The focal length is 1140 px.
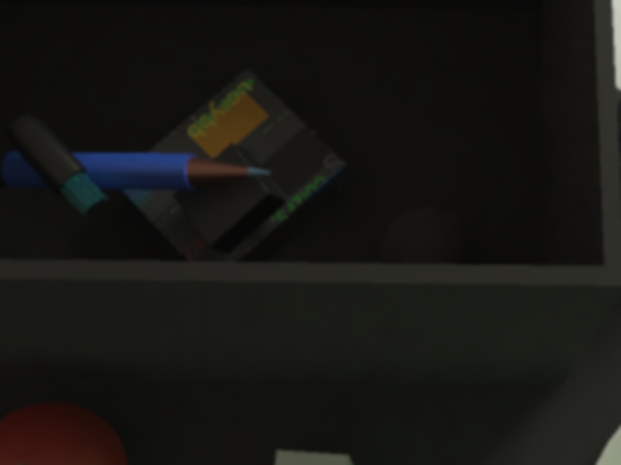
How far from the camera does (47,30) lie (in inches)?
23.49

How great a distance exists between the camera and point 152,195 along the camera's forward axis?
1.739 ft

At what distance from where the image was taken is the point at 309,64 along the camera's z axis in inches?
22.75

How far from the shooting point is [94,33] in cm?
59.4

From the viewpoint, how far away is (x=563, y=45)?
1.574 feet

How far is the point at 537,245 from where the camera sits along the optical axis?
0.537 metres
